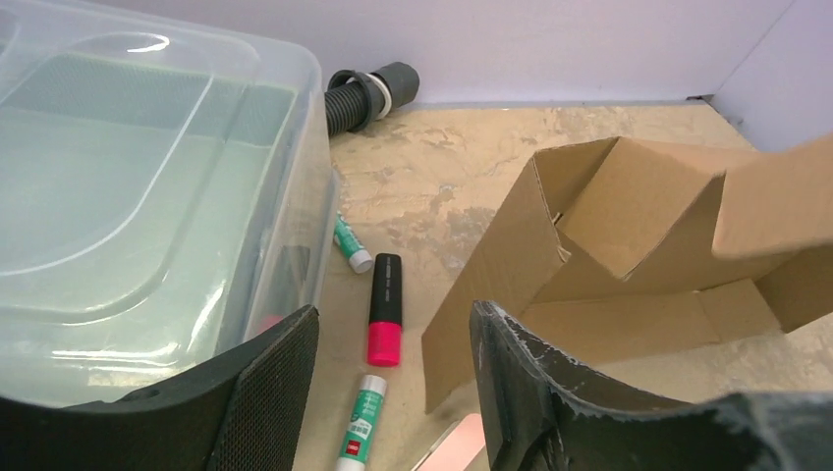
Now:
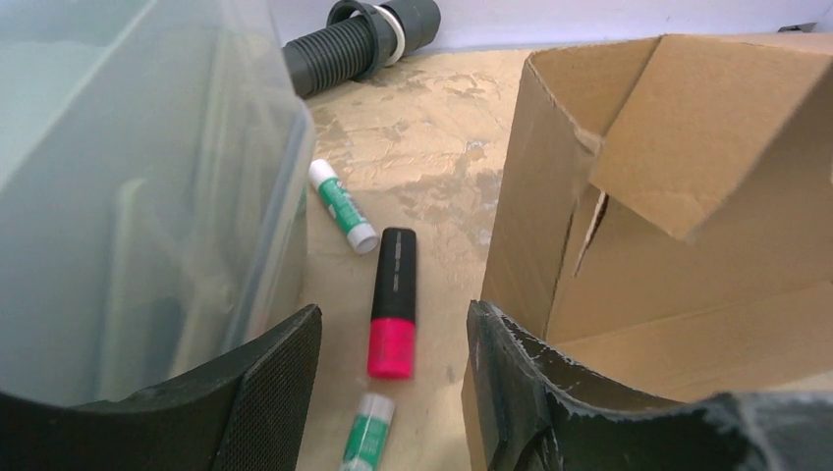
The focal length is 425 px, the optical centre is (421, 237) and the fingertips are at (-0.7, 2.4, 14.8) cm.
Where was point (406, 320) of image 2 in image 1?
[395, 323]
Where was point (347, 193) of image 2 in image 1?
[348, 226]
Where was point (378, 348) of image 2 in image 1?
[375, 344]
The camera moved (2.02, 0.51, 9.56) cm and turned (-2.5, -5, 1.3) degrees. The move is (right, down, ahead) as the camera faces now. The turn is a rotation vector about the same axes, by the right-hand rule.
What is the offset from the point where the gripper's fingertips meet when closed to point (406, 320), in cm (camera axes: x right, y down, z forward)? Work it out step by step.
Same point in image 1: (395, 323)
Lens distortion: small
With the camera's turn undone = (395, 323) rotated by (2.5, 5, -1.3) degrees = (434, 304)
Disparity in x = 434 - 406 = 28 px
Pixels from centre = 434 - 421 = 13 px
Depth = (focal length * move right - pixels from centre * move ahead) / disparity = (425 * 2.02 - 13 * 9.56) / 28 = (858.5 - 124.28) / 28 = 734.22 / 28 = 26.2 cm
Right of the camera = (x - centre x) * depth / focal length = (406 - 421) * 26.2 / 425 = -0.9 cm
Down from the camera = (y - centre y) * depth / focal length = (320 - 237) * 26.2 / 425 = 5.1 cm
From the fingertips = (right, down, depth) - fingertips = (-0.9, 5.1, 26.2) - (-0.7, 2.4, 14.8) = (-0.2, 2.7, 11.4) cm
Between the fingers? no
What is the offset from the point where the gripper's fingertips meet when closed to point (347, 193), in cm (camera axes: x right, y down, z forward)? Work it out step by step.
Same point in image 1: (348, 226)
Lens distortion: small
With the camera's turn undone = (348, 226) rotated by (2.5, 5, -1.3) degrees = (385, 209)
Disparity in x = 385 - 347 = 38 px
Pixels from centre = 385 - 421 = -36 px
Depth = (focal length * move right - pixels from centre * move ahead) / disparity = (425 * 2.02 - (-36) * 9.56) / 38 = (858.5 - (-344.16)) / 38 = 1202.66 / 38 = 31.6 cm
Right of the camera = (x - centre x) * depth / focal length = (347 - 421) * 31.6 / 425 = -5.5 cm
Down from the camera = (y - centre y) * depth / focal length = (193 - 237) * 31.6 / 425 = -3.3 cm
From the fingertips = (right, down, depth) - fingertips = (-5.5, -3.3, 31.6) - (-0.7, 2.4, 14.8) = (-4.8, -5.7, 16.8) cm
Between the fingers? no
